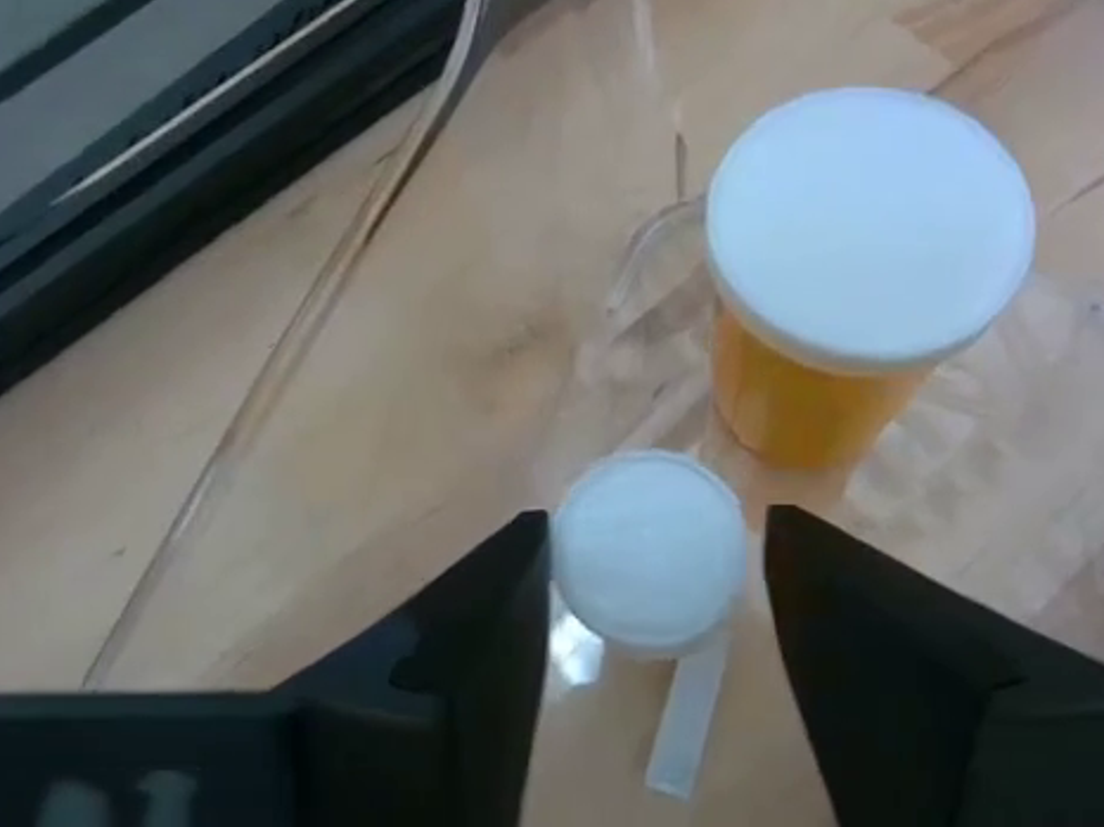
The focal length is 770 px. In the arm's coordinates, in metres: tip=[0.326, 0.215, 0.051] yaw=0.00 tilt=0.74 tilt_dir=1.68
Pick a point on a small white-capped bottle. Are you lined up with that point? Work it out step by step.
Small white-capped bottle: at (647, 550)
Spot straight below the gripper: (653, 543)
Gap right in the picture ≈ -0.001 m
Gap up in the picture ≈ -0.002 m
Picture right, in the arm's axes = (cos(yaw), sin(yaw)) = (cos(0.00), sin(0.00)) = (1.000, 0.000)
Picture up, in the arm's axes = (-sin(yaw), cos(yaw)) = (0.000, 1.000)
Move = gap right * picture right + gap up * picture up = -0.001 * (1.000, 0.000) + (-0.002) * (0.000, 1.000) = (-0.001, -0.002) m
Target = tip + move = (0.326, 0.215) + (-0.001, -0.002) = (0.325, 0.213) m
Length of the move = sqrt((-0.001)^2 + (-0.002)^2) = 0.002 m
Lined up (within 0.02 m)? 0.002 < 0.02, so yes
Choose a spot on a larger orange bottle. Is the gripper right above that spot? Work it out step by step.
Larger orange bottle: at (861, 273)
Spot straight below the gripper: (653, 543)
Gap right in the picture ≈ 0.031 m
Gap up in the picture ≈ 0.036 m
Picture right, in the arm's axes = (cos(yaw), sin(yaw)) = (cos(0.00), sin(0.00)) = (1.000, 0.000)
Picture up, in the arm's axes = (-sin(yaw), cos(yaw)) = (0.000, 1.000)
Move = gap right * picture right + gap up * picture up = 0.031 * (1.000, 0.000) + 0.036 * (0.000, 1.000) = (0.031, 0.036) m
Target = tip + move = (0.326, 0.215) + (0.031, 0.036) = (0.357, 0.251) m
Length of the move = sqrt(0.031^2 + 0.036^2) = 0.048 m
Lined up (within 0.02 m)? 0.048 >= 0.02, so no
